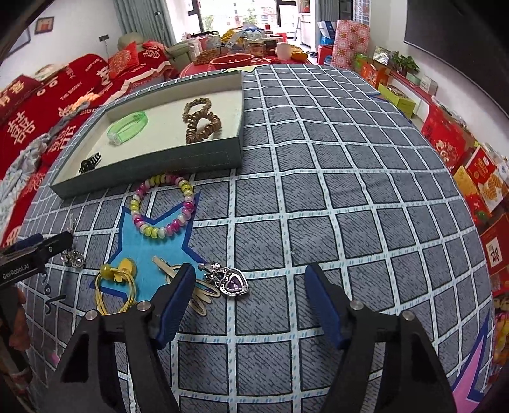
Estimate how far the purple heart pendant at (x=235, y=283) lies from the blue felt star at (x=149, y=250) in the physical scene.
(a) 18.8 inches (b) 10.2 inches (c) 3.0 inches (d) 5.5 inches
(c)
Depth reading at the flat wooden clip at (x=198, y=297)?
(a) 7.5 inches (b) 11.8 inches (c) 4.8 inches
(c)
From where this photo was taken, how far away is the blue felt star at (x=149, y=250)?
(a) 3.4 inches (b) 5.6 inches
(b)
